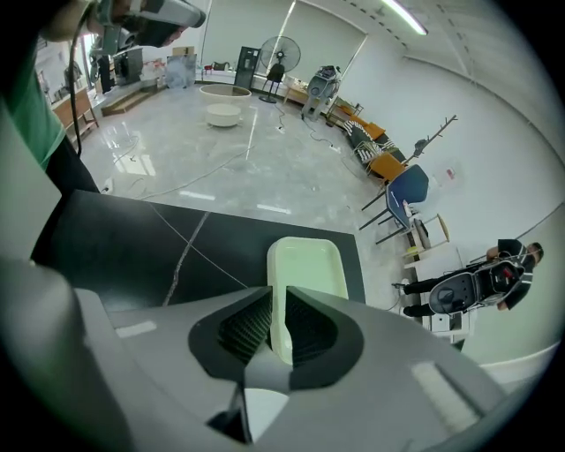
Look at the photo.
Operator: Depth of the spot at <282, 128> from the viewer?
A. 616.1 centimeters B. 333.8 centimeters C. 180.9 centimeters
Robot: C
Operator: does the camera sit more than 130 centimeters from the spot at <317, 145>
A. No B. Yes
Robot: B
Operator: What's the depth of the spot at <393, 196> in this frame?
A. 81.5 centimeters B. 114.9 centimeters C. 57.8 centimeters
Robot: B
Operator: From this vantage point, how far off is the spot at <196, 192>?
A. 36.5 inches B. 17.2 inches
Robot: A
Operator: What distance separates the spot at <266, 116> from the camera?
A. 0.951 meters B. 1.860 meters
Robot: B
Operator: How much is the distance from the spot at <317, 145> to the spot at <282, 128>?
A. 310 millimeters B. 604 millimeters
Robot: B
